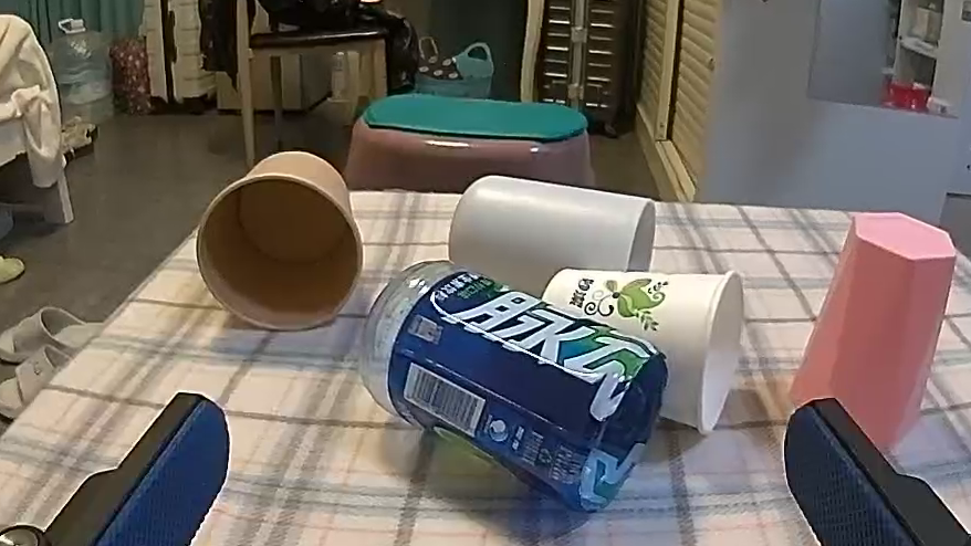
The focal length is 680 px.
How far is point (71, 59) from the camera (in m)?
2.37
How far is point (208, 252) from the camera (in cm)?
34.1
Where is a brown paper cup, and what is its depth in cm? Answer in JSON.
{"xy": [281, 252], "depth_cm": 40.2}
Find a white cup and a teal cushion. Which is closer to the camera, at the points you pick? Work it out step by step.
White cup: pixel (692, 317), depth ≈ 26.0 cm
Teal cushion: pixel (404, 113), depth ≈ 94.8 cm
Compare the depths: 26.0 < 94.8
Closer to the camera: white cup
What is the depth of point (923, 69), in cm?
139.1
